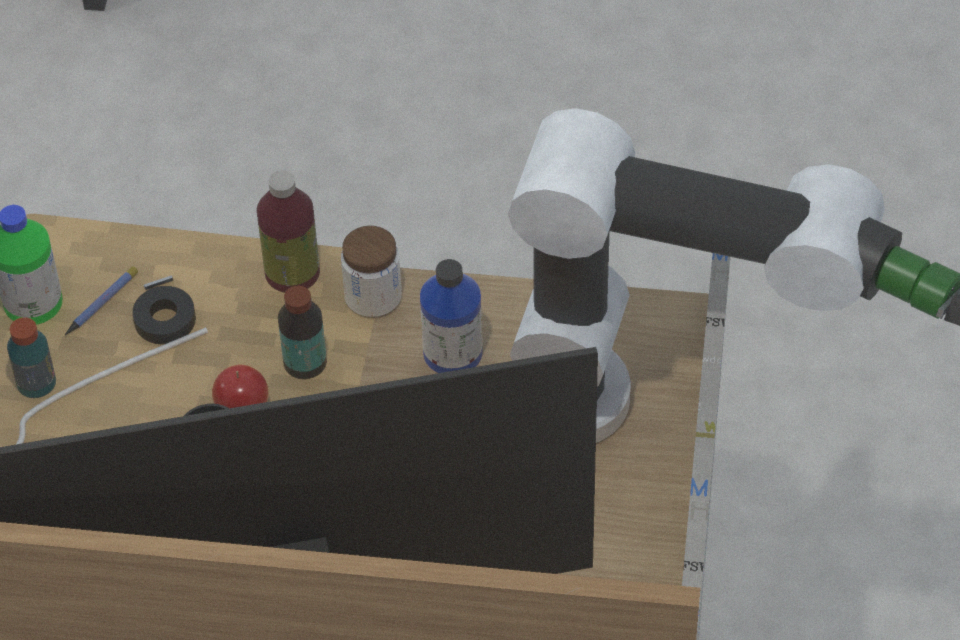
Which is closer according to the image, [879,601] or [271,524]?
[271,524]

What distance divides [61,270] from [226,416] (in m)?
0.812

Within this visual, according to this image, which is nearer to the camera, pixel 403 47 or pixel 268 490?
pixel 268 490

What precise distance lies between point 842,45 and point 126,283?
1.785 m

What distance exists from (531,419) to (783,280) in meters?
0.406

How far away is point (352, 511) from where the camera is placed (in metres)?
2.675

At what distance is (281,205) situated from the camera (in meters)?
3.139

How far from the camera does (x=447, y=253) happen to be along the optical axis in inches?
172.92

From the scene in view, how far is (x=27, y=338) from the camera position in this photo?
3081 mm

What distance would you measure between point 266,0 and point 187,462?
90.06 inches

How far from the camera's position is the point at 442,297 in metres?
3.074

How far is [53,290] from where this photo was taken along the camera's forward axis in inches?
125.95

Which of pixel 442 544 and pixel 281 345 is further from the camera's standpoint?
pixel 281 345

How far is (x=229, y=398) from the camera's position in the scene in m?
3.088

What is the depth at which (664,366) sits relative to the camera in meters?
3.166

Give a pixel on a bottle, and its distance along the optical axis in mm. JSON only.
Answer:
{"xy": [301, 334], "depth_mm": 3098}

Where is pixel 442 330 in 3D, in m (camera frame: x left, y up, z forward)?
(0.042, -0.012, 3.098)

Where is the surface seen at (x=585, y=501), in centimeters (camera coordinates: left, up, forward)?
(-10.5, -18.0, 274.0)
